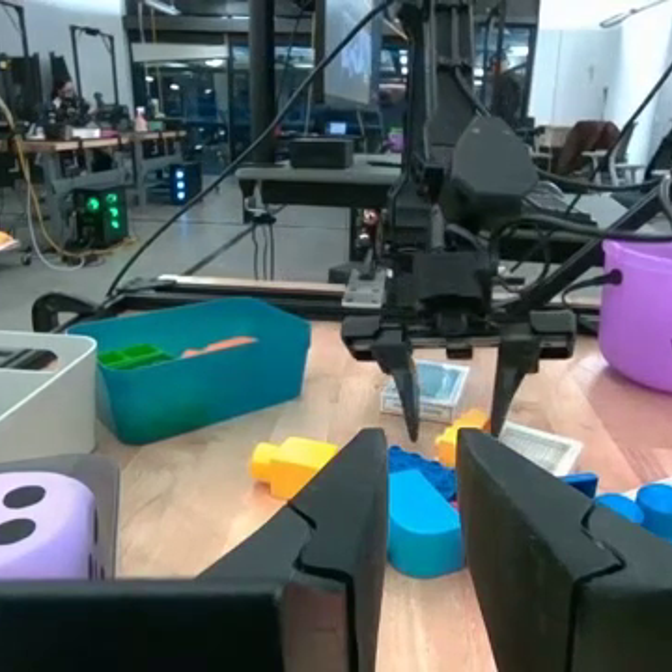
Up or down, and how much, to bring the fingers in line with the purple die at (2, 525) in the wrist camera picture? -> 0.098 m down
How far forward of the tool tip is the purple die at (2, 525), along the tool axis? -> around 0.107 m
How far left or right should I steer the arm to line up with the purple die at (2, 525)? -> 0.157 m left
